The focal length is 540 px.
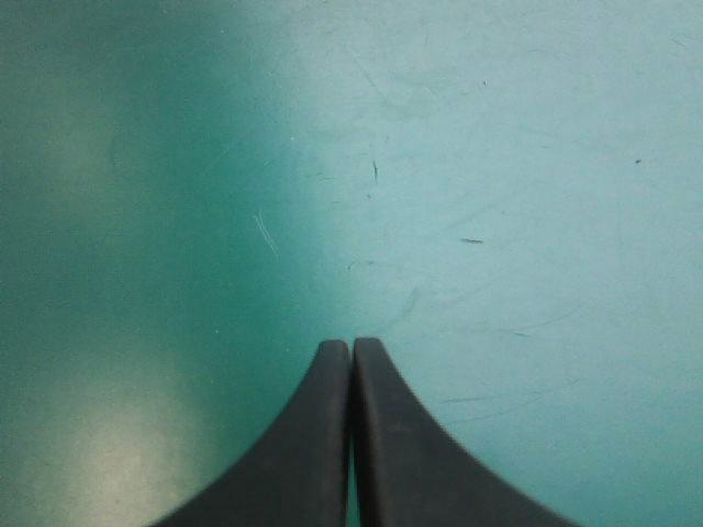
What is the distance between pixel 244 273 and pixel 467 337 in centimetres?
9.2

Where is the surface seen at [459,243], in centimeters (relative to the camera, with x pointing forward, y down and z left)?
(22.2, 0.3, -4.6)

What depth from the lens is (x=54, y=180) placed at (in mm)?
228

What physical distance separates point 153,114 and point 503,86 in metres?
0.153

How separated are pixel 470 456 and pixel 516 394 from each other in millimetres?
145

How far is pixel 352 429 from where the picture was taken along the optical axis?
102 millimetres

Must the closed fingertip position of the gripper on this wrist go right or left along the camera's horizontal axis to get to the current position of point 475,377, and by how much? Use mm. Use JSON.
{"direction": "right", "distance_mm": 47}

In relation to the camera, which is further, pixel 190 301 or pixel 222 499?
pixel 190 301

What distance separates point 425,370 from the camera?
8.25 inches

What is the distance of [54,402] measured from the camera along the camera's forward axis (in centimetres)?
20.6

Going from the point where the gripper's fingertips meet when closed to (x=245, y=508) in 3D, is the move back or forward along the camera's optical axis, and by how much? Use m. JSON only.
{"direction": "back", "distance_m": 0.059}

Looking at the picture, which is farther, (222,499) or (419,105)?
(419,105)

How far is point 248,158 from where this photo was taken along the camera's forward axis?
0.230m

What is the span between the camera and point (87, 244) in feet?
0.725

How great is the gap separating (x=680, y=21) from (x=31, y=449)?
0.322 m

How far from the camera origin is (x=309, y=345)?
0.212 meters

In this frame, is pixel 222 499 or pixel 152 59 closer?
pixel 222 499

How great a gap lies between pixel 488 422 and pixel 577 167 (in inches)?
4.38

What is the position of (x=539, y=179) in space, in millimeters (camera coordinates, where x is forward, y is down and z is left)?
(229, -24, -81)

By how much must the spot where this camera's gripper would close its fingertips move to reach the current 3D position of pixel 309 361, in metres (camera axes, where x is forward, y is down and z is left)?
(0.090, 0.017, 0.016)

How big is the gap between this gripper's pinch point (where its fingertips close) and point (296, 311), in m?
0.097

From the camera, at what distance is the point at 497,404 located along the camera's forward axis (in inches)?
8.14

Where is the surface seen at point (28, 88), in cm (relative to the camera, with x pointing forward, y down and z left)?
(23.8, -6.4, 13.8)

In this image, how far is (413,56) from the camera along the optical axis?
243 mm

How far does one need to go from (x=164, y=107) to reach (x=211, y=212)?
0.173 ft
